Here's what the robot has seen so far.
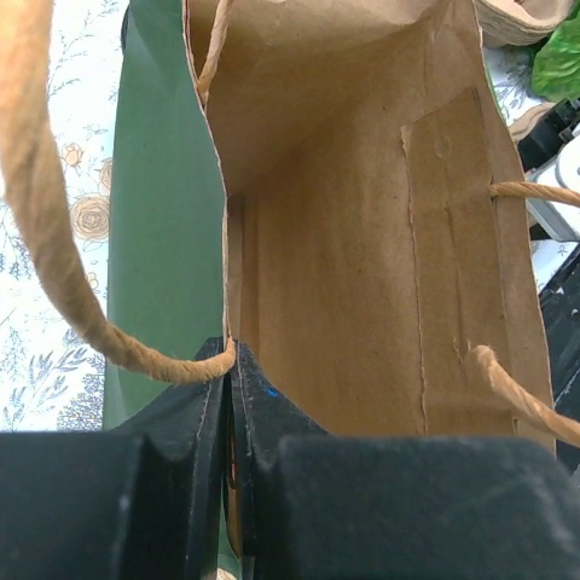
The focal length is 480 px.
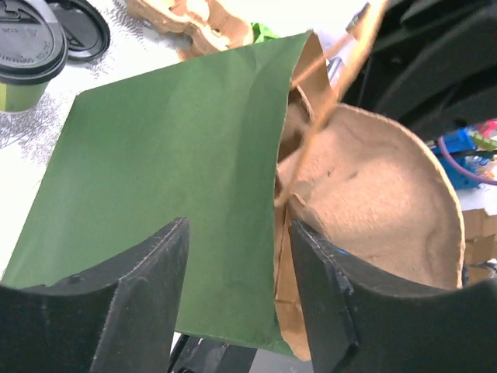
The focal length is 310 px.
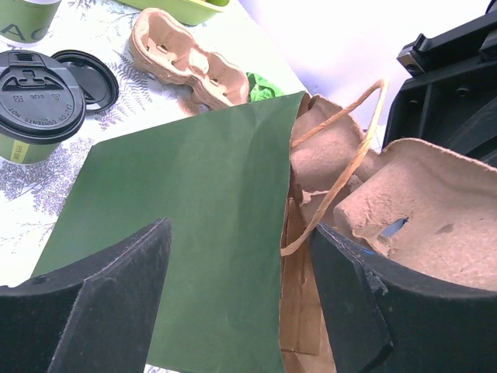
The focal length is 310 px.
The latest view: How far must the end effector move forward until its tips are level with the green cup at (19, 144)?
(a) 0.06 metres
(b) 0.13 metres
b
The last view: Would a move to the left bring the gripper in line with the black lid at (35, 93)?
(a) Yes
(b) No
a
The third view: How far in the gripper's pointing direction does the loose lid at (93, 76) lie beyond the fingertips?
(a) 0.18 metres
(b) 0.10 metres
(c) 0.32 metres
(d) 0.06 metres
c
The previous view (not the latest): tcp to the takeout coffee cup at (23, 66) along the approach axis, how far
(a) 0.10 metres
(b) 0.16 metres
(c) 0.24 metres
b
